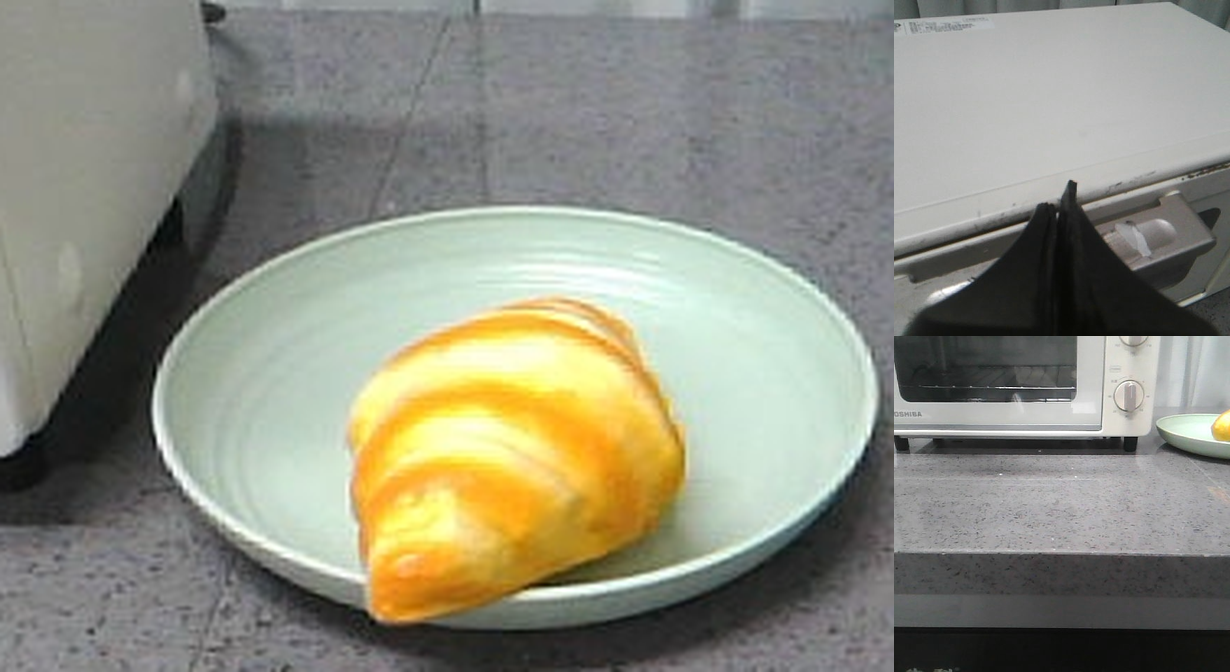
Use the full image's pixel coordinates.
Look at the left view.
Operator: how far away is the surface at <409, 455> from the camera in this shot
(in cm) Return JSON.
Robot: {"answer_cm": 36}
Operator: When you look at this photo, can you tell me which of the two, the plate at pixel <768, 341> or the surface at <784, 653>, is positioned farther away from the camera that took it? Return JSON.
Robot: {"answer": "plate at pixel <768, 341>"}
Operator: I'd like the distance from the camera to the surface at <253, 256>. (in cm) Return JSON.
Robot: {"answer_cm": 56}
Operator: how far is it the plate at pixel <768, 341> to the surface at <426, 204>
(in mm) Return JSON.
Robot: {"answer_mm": 166}
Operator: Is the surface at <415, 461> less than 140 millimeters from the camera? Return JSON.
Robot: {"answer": false}
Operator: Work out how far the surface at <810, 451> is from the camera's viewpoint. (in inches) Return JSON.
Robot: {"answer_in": 17}
